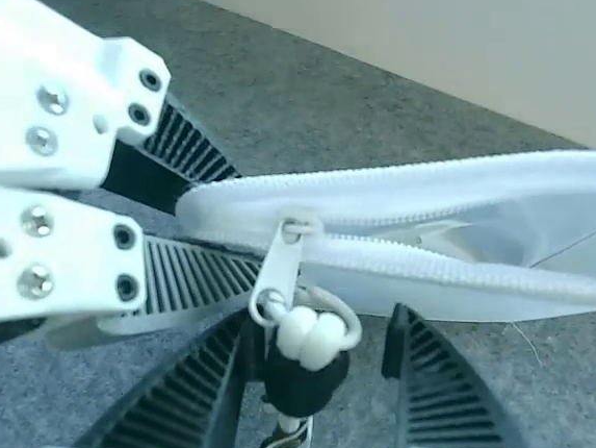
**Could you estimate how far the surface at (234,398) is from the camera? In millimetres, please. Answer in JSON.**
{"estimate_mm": 105}

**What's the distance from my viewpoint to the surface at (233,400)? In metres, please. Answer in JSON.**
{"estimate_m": 0.104}

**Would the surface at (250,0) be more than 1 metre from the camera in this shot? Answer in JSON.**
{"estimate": false}

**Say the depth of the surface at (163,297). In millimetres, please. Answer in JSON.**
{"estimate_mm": 122}

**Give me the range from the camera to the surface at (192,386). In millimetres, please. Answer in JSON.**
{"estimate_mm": 95}

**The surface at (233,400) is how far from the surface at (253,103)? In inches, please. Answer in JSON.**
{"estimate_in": 14.5}

